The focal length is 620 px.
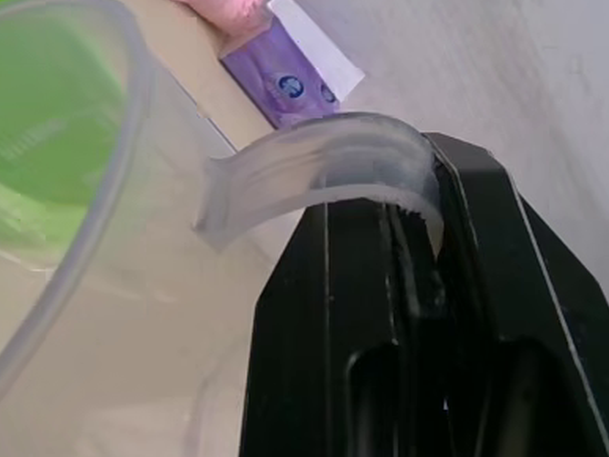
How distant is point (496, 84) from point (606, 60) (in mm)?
124

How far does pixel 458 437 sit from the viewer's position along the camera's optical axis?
67mm

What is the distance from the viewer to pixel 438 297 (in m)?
0.06

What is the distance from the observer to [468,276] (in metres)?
0.06

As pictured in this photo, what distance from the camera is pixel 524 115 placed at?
723 millimetres

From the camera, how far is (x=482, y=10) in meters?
0.66

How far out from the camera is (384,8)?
0.68 meters

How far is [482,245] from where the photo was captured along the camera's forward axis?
0.205ft

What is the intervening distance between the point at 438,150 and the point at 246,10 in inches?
21.89

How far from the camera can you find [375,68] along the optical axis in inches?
28.14

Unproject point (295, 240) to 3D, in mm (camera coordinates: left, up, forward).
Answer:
(1, -1, 67)

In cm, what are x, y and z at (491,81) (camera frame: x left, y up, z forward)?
(-22.2, 17.4, 70.8)

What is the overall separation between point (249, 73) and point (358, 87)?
17.2 centimetres

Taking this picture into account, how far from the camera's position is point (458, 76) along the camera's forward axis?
711 mm

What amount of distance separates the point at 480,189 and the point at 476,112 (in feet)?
2.31

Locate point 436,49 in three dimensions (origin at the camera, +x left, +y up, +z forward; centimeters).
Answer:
(-15.4, 20.8, 69.6)

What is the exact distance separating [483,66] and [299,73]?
23.5 cm
